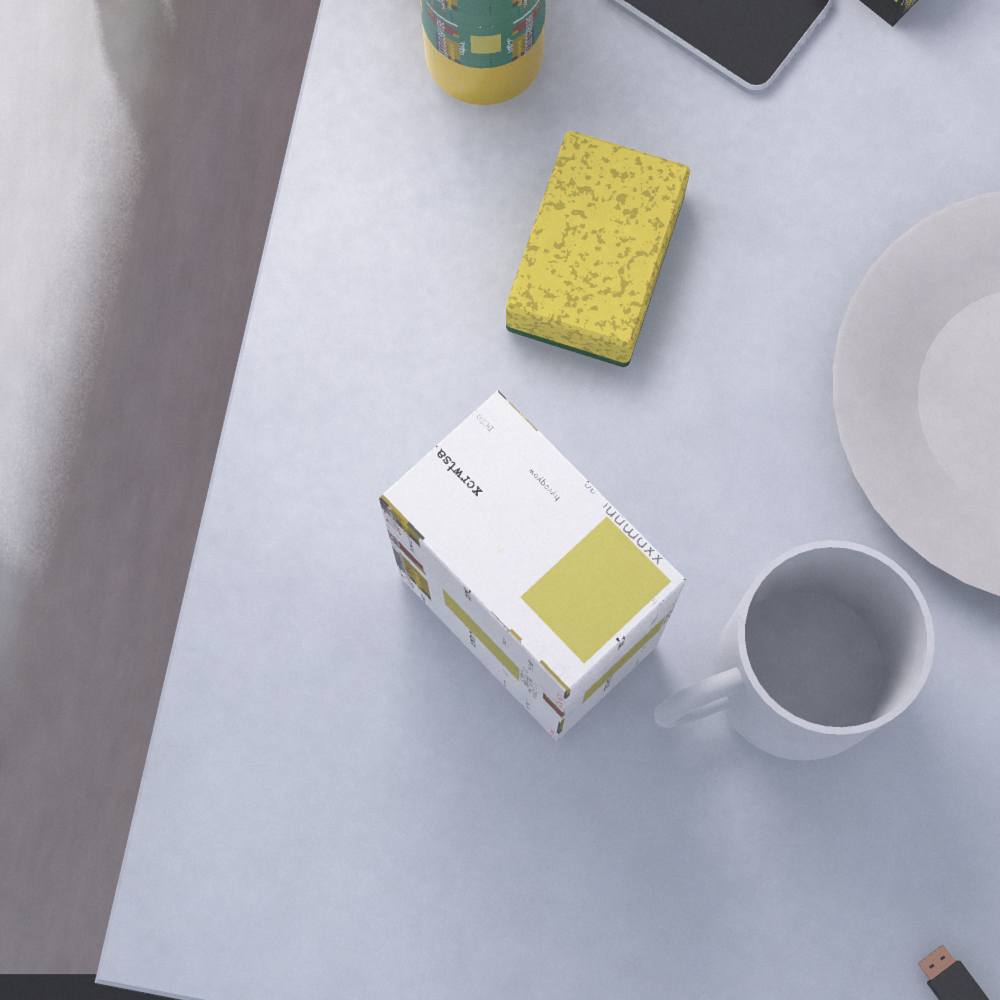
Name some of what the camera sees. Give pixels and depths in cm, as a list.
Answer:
- sponge (596, 248): 90.0 cm

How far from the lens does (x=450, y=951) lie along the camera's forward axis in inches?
33.64

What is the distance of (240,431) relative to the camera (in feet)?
2.997

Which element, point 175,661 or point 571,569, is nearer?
point 571,569

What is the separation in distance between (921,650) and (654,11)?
361mm

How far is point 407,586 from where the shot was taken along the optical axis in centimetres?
89.5

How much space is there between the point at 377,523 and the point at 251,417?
81 millimetres

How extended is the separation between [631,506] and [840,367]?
11.8 cm

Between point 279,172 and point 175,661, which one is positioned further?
point 279,172

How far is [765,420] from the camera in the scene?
35.97 inches

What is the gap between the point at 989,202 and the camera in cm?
91.6

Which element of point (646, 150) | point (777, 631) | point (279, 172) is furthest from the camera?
point (279, 172)

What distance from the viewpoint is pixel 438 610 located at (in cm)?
86.9

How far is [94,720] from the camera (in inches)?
42.56

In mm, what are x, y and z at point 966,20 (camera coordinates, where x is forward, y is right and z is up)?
(964, 236, 243)

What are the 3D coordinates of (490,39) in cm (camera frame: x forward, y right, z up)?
(88.7, -0.4, 21.4)

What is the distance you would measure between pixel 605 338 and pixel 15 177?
277 millimetres

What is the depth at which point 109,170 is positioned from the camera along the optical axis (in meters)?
0.914
